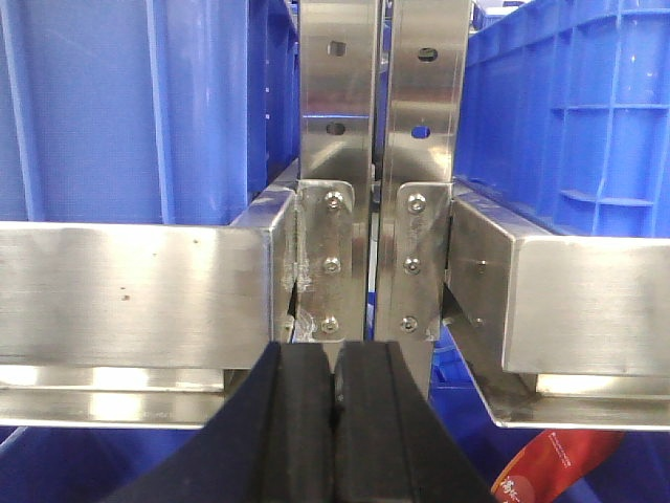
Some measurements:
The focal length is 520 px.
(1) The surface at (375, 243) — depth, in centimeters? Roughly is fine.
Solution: 38
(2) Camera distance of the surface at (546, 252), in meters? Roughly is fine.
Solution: 0.23
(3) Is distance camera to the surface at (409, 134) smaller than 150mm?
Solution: No.
